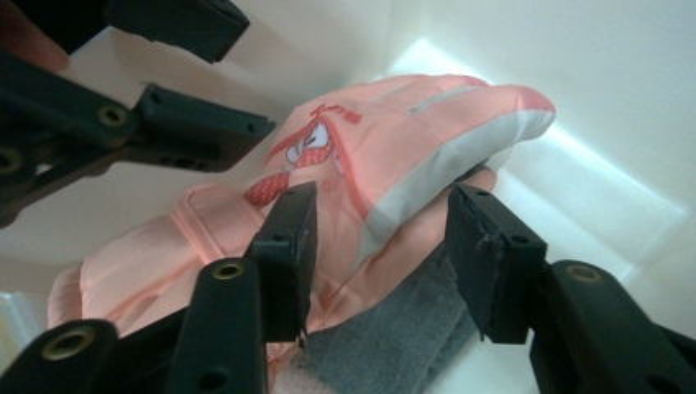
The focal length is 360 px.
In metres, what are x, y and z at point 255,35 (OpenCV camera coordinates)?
(-0.043, -0.076, 0.166)

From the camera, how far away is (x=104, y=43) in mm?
126

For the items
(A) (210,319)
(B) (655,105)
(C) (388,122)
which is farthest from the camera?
(B) (655,105)

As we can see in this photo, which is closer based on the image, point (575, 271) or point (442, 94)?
point (575, 271)

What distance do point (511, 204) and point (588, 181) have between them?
0.05 m

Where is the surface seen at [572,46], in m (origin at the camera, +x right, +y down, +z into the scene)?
(0.119, -0.080, 0.187)

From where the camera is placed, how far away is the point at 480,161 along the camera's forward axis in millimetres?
125

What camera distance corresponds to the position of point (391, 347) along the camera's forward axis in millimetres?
195

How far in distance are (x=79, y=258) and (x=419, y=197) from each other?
172mm

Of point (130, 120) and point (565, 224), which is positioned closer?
point (130, 120)

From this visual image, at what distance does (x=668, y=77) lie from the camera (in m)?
0.16

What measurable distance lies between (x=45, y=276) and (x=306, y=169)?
0.462ft

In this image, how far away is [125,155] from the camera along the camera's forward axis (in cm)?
7.1

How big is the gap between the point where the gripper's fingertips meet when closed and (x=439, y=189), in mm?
24

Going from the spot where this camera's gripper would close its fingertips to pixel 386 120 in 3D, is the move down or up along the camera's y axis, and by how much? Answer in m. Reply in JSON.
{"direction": "up", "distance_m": 0.036}

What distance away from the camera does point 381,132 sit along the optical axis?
0.12m

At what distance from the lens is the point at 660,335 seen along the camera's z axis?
53mm

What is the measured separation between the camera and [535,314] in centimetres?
7.2

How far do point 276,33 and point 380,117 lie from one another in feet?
0.27

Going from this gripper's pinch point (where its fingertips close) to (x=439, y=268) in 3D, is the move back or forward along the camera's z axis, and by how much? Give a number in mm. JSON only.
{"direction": "forward", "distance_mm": 91}

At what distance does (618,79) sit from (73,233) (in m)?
0.28

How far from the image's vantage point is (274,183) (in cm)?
12.8

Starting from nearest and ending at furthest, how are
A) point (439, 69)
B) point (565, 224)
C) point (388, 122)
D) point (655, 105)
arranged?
point (388, 122) → point (655, 105) → point (565, 224) → point (439, 69)

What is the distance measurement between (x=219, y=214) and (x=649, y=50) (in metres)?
0.20

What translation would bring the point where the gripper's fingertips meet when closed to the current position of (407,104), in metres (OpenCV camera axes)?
(0.015, -0.045, 0.027)

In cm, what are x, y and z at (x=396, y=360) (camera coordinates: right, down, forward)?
(2.7, 8.8, 19.2)

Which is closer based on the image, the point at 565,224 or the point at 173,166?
the point at 173,166
